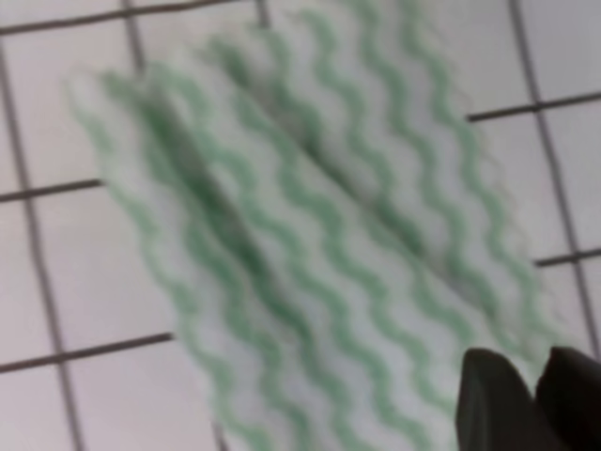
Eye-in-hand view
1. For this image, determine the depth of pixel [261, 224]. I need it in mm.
Approximately 192 millimeters.
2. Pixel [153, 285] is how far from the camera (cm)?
Approximately 18.5 centimeters.
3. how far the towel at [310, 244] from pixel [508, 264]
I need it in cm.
Approximately 7.1 centimeters.
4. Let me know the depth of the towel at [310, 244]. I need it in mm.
Approximately 192 millimeters.
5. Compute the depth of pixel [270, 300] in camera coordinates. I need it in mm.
Approximately 193 millimeters.
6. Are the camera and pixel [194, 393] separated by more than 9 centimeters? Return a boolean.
True
